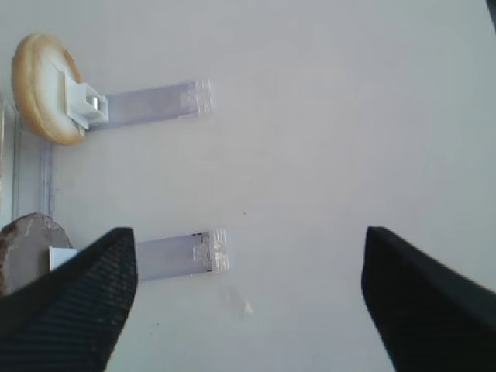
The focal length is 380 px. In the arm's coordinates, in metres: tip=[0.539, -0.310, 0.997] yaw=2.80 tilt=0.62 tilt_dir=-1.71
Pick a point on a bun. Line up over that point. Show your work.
Bun: at (40, 61)
Where the gripper would land: (281, 258)
Gap right in the image: about -0.180 m
Gap up in the image: about 0.147 m
Image right, in the arm's axes = (cos(yaw), sin(yaw)) = (cos(2.80), sin(2.80)) = (-0.942, 0.335)
Image up, in the arm's axes = (-sin(yaw), cos(yaw)) = (-0.335, -0.942)
Move = gap right * image right + gap up * image up = -0.180 * (-0.942, 0.335) + 0.147 * (-0.335, -0.942) = (0.120, -0.199) m
Goal = tip + move = (0.539, -0.310) + (0.120, -0.199) = (0.659, -0.509) m
Length of the move = sqrt(0.120^2 + (-0.199)^2) = 0.232 m
Lined up before the move (within 0.02 m)? 0.232 >= 0.02, so no
